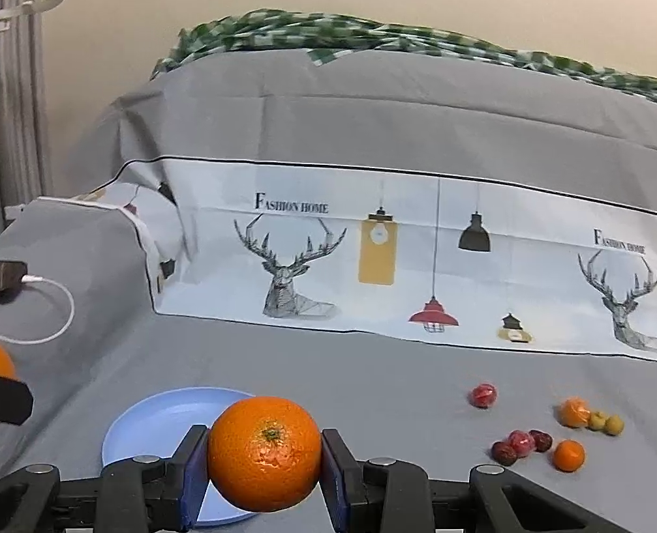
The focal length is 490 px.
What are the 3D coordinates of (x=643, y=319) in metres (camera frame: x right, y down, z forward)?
(0.598, 0.079, 0.778)

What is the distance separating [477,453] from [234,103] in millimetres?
702

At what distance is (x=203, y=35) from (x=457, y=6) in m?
0.540

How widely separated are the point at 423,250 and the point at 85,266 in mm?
541

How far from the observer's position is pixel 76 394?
516 millimetres

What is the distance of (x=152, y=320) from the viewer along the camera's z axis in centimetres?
72.6

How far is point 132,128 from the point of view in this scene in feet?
2.870

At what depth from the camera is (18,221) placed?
631 millimetres

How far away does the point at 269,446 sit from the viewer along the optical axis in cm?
11.7

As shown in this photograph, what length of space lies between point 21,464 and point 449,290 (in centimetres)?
68.5

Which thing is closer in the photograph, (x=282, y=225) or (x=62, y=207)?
(x=62, y=207)

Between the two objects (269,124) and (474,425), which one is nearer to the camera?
(474,425)

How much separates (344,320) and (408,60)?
48.7 cm

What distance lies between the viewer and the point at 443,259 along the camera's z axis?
0.829 metres

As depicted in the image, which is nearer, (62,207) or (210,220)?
(62,207)

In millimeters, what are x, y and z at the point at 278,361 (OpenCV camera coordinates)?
(-68, 129, 656)

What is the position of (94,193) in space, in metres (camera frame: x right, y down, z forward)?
(-0.431, -0.148, 0.836)

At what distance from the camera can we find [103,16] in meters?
0.985

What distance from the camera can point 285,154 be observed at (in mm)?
853

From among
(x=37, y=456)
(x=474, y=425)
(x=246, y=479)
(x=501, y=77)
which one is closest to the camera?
(x=246, y=479)

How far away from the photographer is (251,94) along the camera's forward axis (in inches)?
33.61

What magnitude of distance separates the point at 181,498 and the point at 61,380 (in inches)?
19.21

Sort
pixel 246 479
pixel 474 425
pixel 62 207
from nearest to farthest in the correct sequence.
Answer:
pixel 246 479 < pixel 474 425 < pixel 62 207
